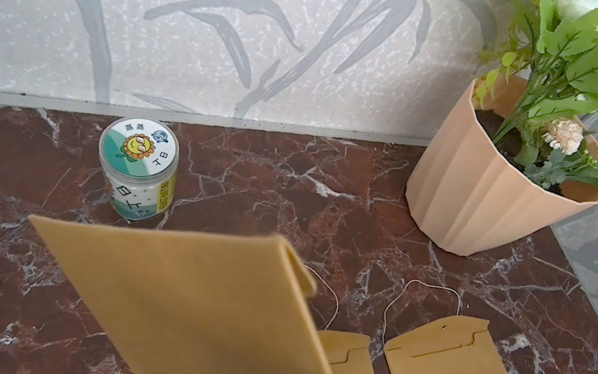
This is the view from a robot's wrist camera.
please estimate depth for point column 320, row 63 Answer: around 586 millimeters
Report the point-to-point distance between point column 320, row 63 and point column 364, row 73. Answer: around 77 millimeters
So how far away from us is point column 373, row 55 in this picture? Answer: around 594 millimeters
